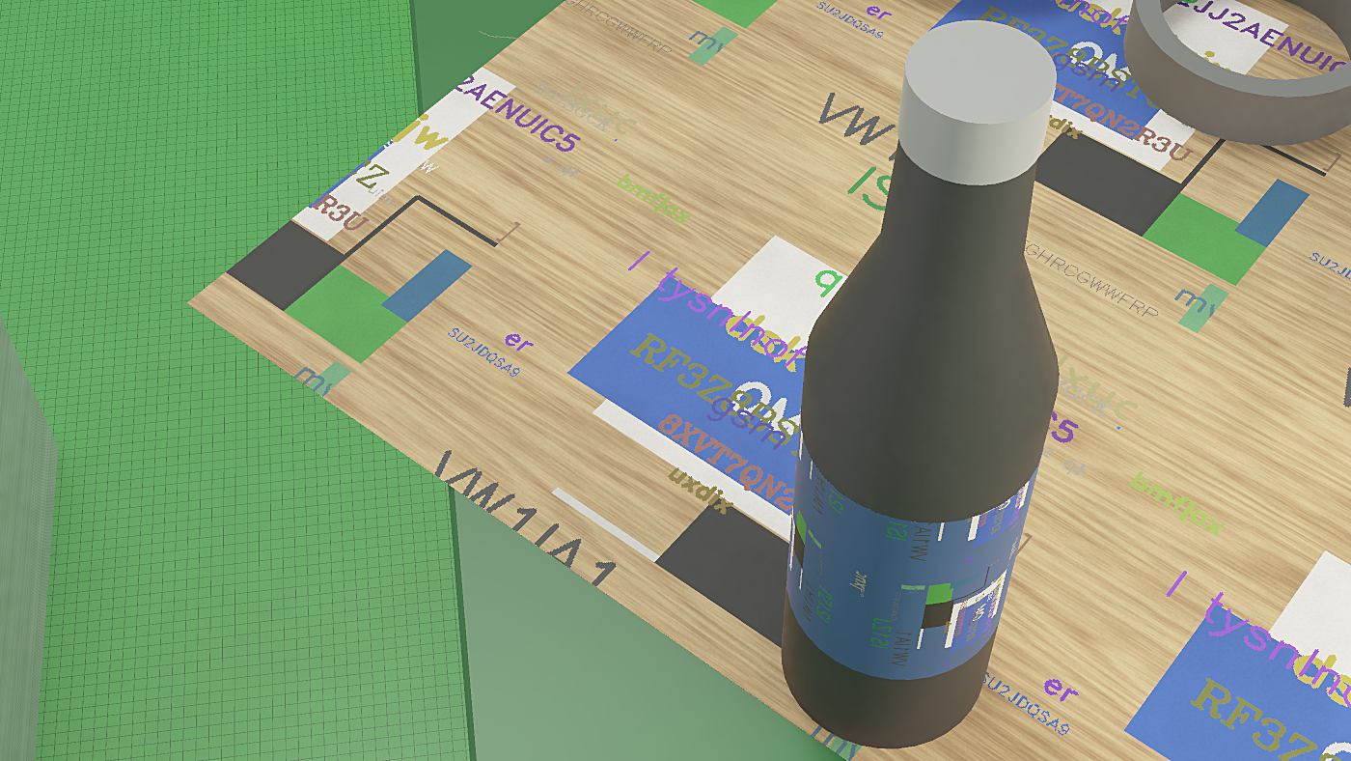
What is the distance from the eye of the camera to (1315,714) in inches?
21.57

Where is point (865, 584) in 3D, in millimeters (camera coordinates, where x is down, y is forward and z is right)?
(51, 478, 48)

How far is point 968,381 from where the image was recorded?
1.381 feet

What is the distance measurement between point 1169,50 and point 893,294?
12.44 inches

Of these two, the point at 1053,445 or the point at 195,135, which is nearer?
the point at 1053,445

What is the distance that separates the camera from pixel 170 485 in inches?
52.40

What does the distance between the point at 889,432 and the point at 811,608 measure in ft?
0.298

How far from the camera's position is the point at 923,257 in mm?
402

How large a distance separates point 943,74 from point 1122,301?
28.6 cm

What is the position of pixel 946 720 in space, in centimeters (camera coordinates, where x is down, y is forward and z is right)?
(9.6, 53.7, 7.6)

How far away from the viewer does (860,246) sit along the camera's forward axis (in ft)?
2.164

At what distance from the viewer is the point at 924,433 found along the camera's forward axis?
428 mm

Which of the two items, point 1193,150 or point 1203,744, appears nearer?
point 1203,744

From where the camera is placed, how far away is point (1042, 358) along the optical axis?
1.425 ft

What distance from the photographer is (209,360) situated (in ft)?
4.593

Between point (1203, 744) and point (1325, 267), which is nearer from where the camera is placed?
point (1203, 744)

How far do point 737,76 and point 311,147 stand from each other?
885 mm
